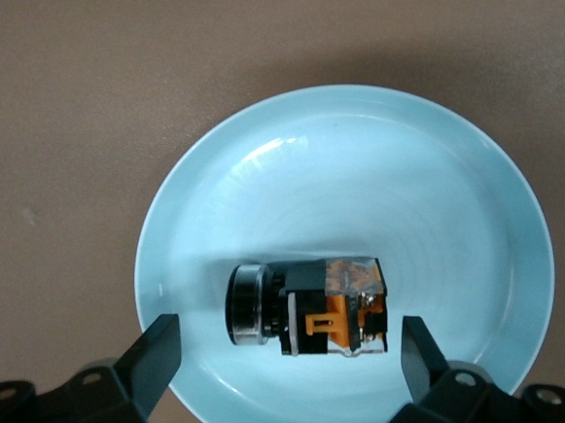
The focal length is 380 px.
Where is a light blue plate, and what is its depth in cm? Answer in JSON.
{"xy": [327, 170], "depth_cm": 16.9}
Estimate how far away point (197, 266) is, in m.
0.178
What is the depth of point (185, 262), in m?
0.176
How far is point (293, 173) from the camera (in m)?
0.169
